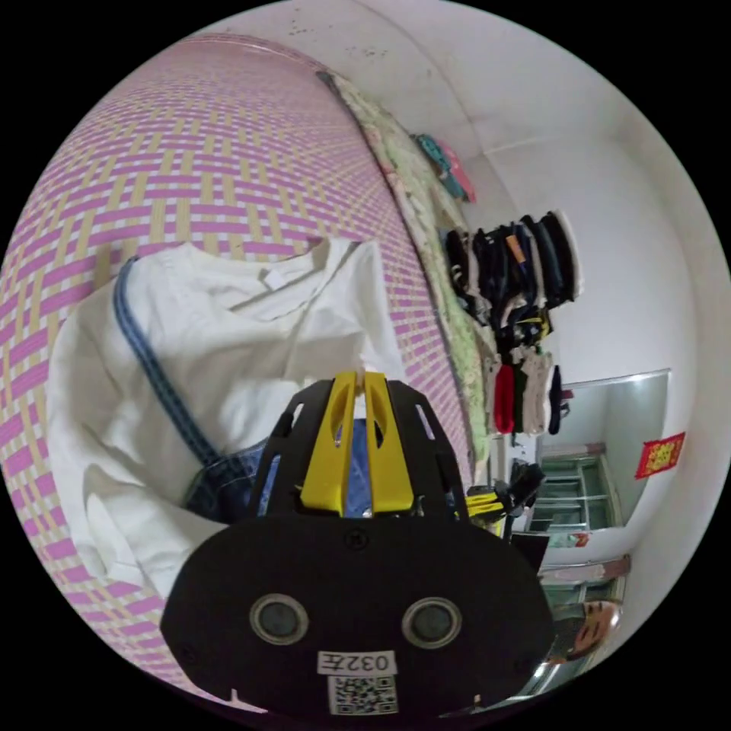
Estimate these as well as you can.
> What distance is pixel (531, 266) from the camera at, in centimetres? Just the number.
55.6
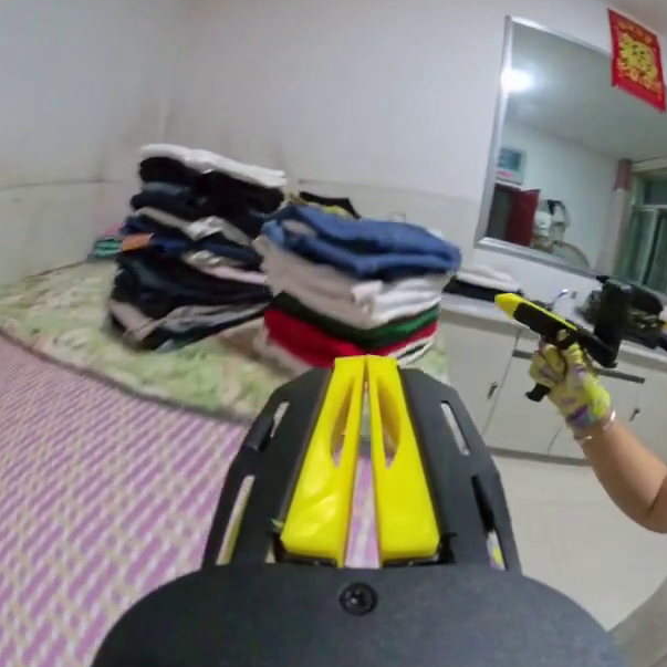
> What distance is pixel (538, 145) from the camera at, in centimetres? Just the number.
304.6
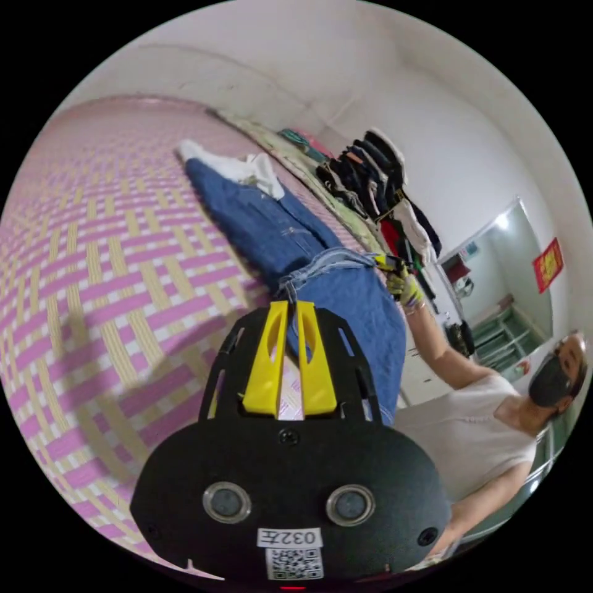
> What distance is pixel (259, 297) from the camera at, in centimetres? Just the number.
24.3
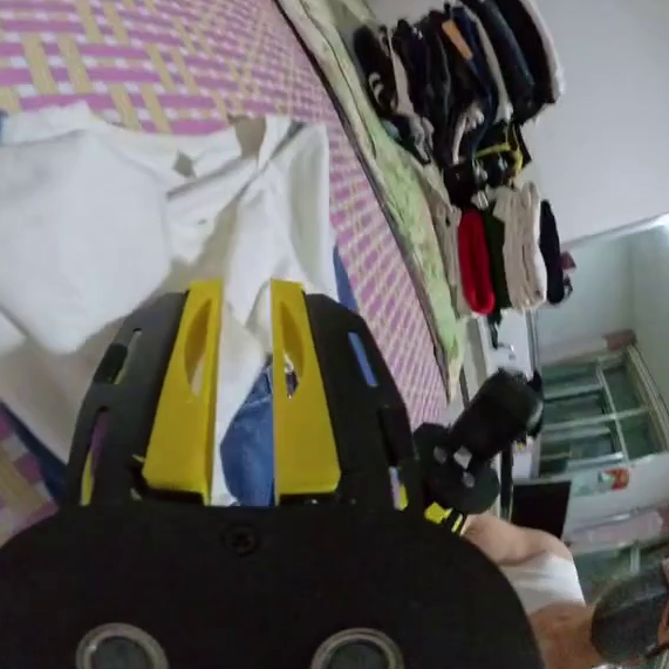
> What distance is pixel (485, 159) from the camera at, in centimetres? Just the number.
111.3
